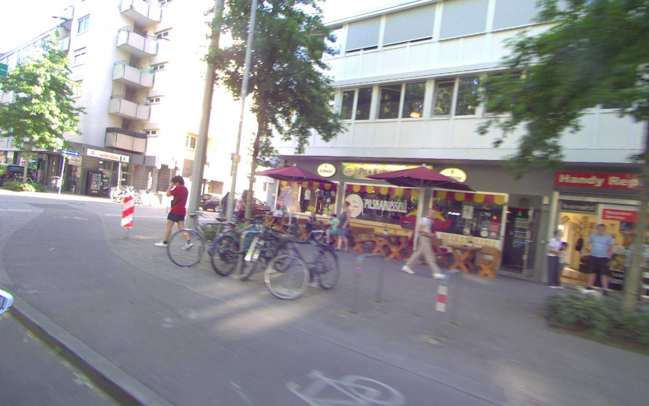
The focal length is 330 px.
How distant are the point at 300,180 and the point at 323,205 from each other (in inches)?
238

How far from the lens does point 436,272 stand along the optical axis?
8514 mm

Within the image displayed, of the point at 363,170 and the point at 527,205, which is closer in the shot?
the point at 527,205

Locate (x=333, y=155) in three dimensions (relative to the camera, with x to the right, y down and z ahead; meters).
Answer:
(0.32, -2.23, 13.68)

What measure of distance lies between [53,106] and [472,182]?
85.2 ft

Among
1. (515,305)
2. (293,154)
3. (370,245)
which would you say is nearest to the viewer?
(515,305)

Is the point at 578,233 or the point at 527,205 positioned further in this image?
the point at 578,233

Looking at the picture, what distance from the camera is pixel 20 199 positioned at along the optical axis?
638 inches

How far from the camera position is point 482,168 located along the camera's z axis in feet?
37.9

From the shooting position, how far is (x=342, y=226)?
11.6 m

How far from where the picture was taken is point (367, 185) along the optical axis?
1395 cm

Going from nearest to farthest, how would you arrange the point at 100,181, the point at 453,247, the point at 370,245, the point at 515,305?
the point at 515,305 → the point at 453,247 → the point at 370,245 → the point at 100,181

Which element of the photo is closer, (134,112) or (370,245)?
(370,245)

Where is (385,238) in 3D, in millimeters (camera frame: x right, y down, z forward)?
(2101, 883, 11710)

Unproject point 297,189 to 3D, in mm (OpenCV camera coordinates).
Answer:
(-1367, -1016, 15988)

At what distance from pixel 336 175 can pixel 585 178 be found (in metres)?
8.79

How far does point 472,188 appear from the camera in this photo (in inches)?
461

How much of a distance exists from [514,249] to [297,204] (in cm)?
923

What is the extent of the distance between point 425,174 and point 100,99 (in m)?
28.5

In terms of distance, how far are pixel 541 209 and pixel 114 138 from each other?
96.1 feet

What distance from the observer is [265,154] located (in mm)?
10660

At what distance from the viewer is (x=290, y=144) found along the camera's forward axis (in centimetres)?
1505

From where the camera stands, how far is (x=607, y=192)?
9454 mm
